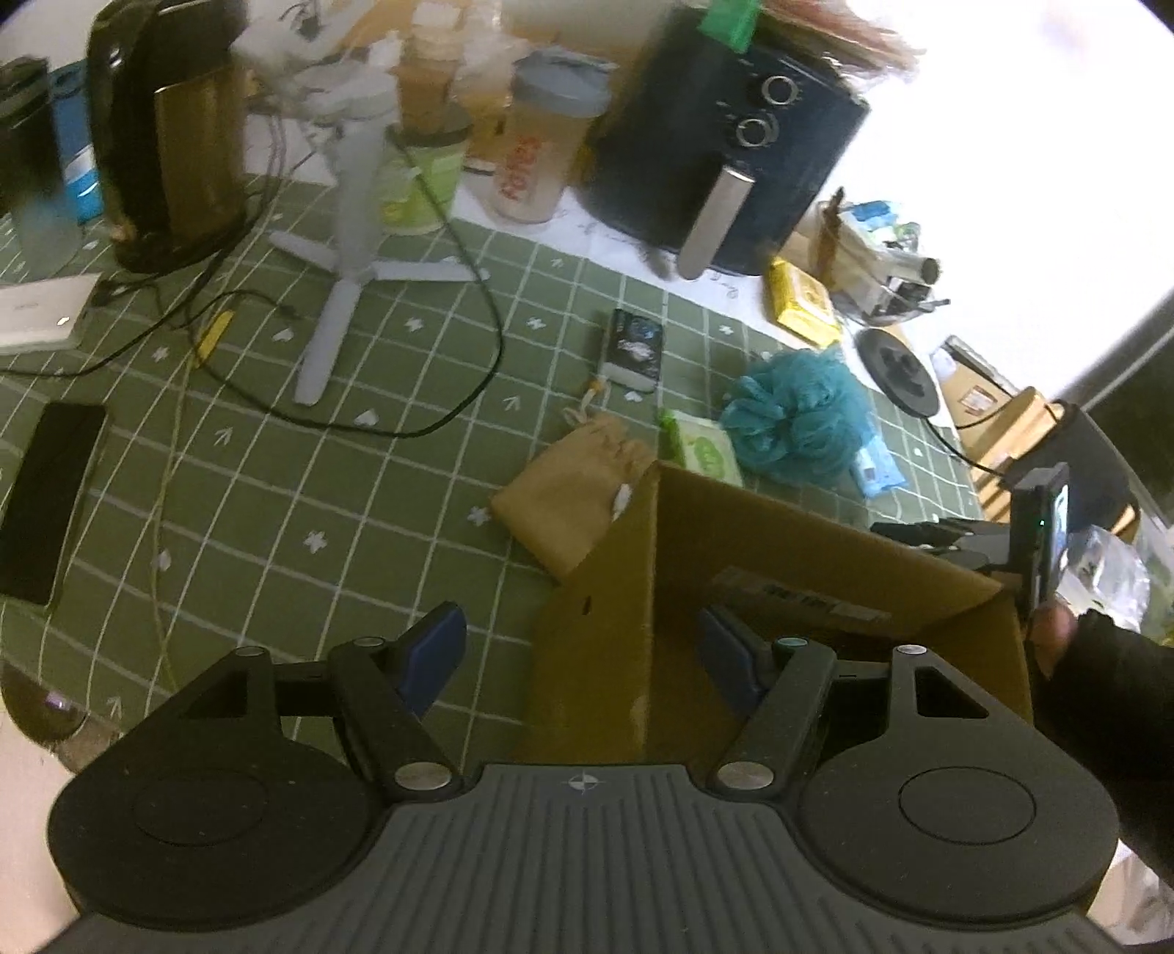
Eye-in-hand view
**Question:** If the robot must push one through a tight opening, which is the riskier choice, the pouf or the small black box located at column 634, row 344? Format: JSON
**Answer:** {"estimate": "the pouf"}

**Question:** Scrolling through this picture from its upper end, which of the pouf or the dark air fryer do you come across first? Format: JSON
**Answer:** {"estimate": "the dark air fryer"}

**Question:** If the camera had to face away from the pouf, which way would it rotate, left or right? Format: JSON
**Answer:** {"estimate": "left"}

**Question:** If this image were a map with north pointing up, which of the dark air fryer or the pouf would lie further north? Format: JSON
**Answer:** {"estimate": "the dark air fryer"}

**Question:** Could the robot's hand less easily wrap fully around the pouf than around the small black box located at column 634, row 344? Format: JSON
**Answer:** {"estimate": "yes"}

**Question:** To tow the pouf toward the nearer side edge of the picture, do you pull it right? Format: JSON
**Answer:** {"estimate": "yes"}

